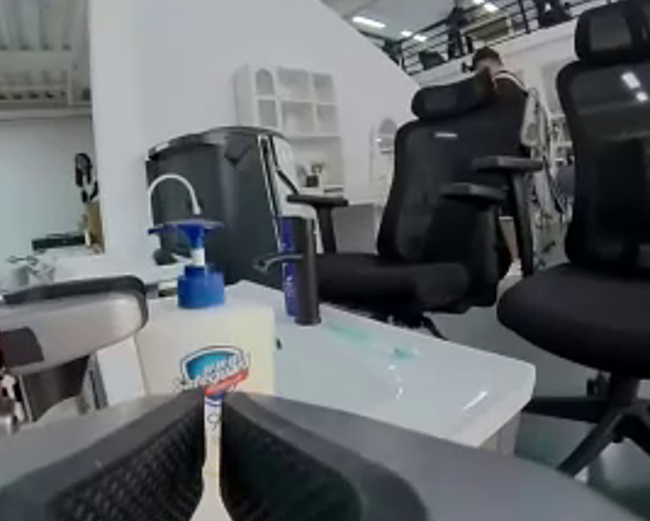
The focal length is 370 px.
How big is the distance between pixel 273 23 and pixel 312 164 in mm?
1464

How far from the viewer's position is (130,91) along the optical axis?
5.456ft

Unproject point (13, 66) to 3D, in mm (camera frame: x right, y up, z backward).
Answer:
(-3211, 2035, -2590)

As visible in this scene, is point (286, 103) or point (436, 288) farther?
point (286, 103)

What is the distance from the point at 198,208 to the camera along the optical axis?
1.48 m

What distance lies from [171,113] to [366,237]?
2065mm

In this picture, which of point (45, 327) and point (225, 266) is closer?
point (45, 327)

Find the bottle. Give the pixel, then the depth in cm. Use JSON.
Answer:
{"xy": [213, 363], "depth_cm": 21.5}

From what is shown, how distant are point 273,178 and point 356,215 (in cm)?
176.4

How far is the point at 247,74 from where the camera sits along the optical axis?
283.9cm

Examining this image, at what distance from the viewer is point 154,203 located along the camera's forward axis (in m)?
1.64

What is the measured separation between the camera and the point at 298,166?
3.31 m

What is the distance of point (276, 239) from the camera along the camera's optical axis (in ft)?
6.01

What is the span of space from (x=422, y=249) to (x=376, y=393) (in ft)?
3.25

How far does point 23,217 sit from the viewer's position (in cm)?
377.6

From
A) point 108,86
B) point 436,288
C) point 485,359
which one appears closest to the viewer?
point 485,359

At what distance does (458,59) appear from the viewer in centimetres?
569.7

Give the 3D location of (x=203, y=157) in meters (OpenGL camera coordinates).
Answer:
(-0.548, 0.476, -1.570)
